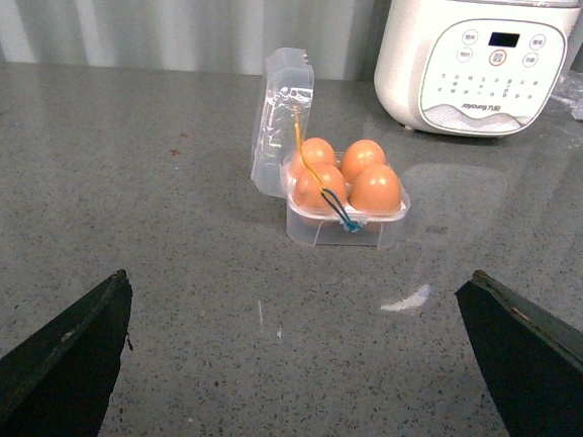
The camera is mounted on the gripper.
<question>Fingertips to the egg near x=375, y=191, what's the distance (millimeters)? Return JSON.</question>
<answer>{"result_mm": 229}</answer>
